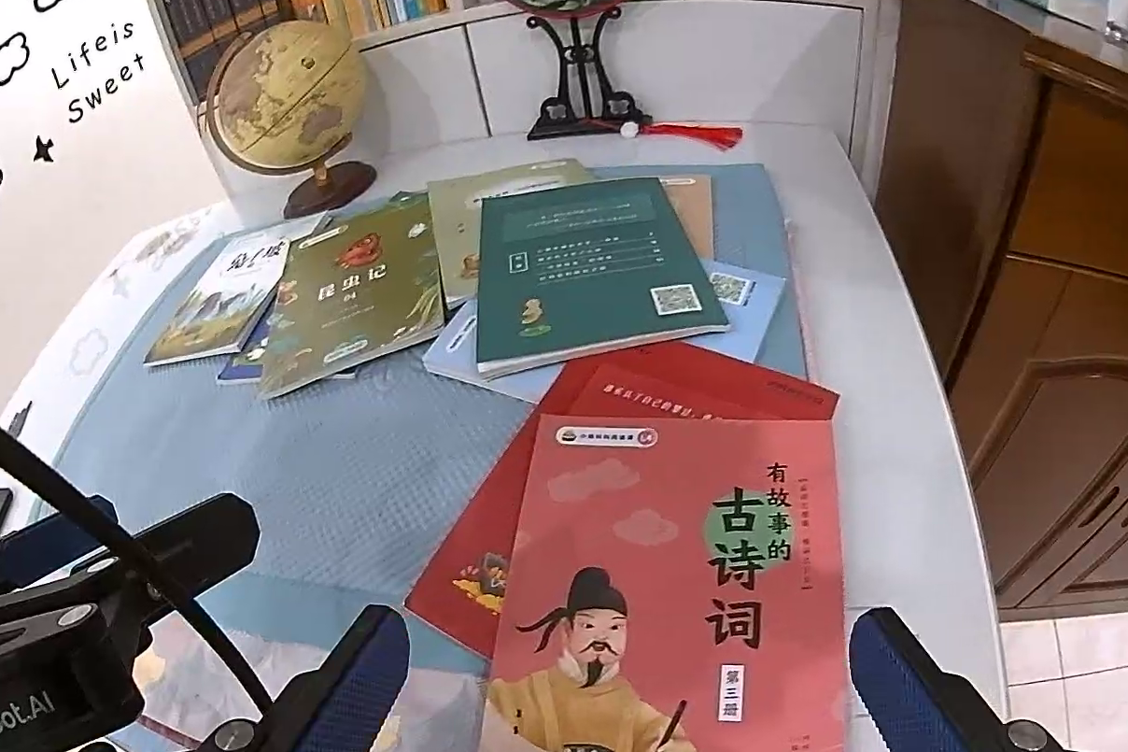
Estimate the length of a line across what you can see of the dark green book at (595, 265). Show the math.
Actual size ≈ 16.1 cm
Edge pixels: (476, 290), (692, 246)
Size in pixels = sqrt((692 - 476)^2 + (290 - 246)^2) = 220 px
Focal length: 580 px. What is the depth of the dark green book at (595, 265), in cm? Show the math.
Distance = focal length * actual size / size in pixels = 580 * 16.1 / 220 = 42.4 cm
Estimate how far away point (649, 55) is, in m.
0.57
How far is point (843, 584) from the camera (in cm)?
26.0
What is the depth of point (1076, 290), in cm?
34.8
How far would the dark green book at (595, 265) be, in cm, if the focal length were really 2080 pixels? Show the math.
Distance = focal length * actual size / size in pixels = 2080 * 16.1 / 220 = 152.2 cm
